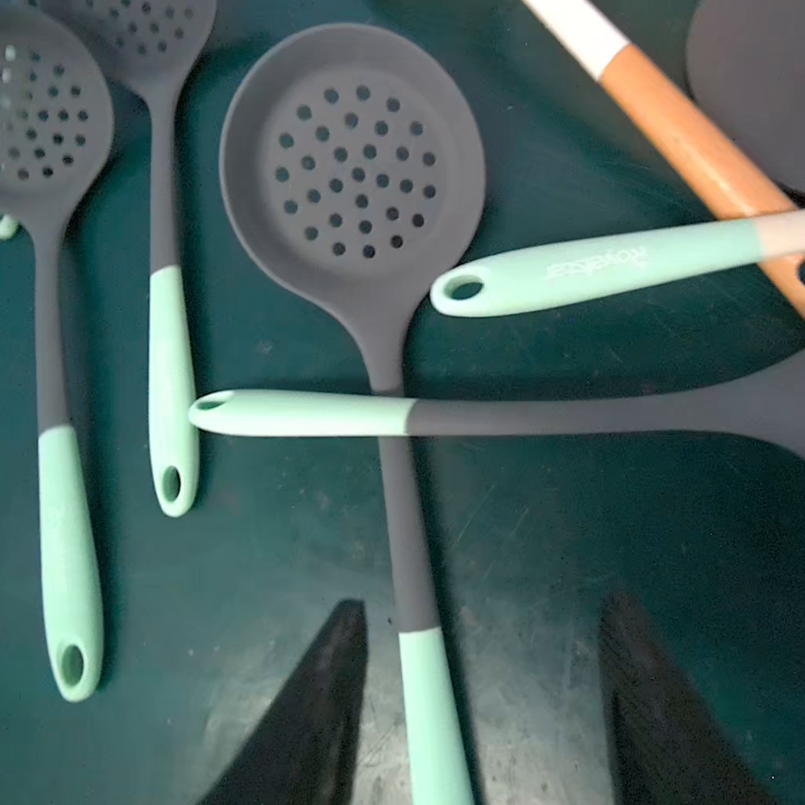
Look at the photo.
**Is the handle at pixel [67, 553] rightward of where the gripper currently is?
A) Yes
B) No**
B

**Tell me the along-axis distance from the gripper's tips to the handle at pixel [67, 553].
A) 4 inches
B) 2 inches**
A

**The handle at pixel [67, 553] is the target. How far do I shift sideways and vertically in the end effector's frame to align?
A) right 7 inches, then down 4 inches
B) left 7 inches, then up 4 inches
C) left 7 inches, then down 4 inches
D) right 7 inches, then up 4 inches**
C

